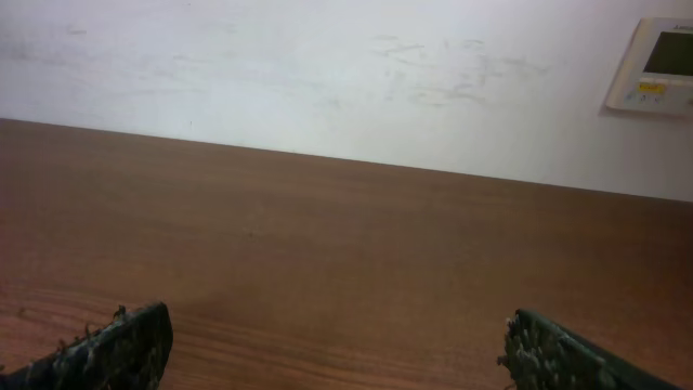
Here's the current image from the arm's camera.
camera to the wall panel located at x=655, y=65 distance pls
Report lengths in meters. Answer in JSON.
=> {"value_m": 0.495}
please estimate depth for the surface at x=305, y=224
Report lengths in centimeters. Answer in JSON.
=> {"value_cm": 44.2}
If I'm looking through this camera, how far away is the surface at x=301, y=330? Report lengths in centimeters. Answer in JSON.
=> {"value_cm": 30.2}
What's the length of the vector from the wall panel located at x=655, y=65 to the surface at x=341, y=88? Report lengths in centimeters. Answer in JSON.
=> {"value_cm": 45.4}
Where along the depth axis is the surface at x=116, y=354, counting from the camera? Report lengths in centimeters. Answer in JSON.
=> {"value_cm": 7.2}
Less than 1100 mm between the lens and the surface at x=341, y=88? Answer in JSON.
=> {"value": true}
